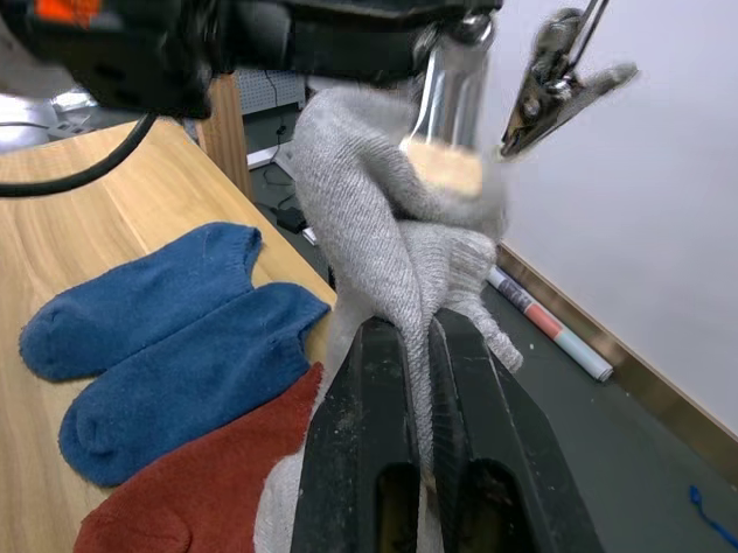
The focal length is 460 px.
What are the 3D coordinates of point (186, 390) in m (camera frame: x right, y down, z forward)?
(-0.111, 0.069, 0.277)

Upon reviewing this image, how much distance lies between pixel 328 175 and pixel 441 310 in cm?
3.6

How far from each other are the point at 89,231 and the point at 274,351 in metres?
0.209

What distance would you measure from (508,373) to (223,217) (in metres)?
0.367

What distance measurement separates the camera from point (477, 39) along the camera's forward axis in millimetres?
115

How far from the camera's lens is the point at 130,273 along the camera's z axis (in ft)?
1.116

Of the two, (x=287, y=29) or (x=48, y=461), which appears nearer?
(x=287, y=29)

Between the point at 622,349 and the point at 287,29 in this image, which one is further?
the point at 622,349

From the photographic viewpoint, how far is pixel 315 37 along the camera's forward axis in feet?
0.387

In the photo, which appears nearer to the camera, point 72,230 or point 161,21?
point 161,21

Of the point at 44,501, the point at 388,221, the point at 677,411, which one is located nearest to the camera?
the point at 388,221

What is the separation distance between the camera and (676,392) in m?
0.970

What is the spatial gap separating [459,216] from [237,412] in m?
0.218

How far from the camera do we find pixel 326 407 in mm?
70

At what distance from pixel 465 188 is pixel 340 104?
36 millimetres

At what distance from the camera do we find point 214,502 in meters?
0.236

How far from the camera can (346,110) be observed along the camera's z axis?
0.102m

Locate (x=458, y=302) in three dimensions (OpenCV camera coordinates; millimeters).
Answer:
(21, 6, 107)

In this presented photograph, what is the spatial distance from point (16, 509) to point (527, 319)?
1145mm

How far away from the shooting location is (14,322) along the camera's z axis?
314mm

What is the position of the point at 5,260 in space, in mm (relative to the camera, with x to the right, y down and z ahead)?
(-283, -12, 350)

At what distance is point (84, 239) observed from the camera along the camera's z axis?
0.371 m

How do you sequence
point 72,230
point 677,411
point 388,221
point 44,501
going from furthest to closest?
point 677,411, point 72,230, point 44,501, point 388,221
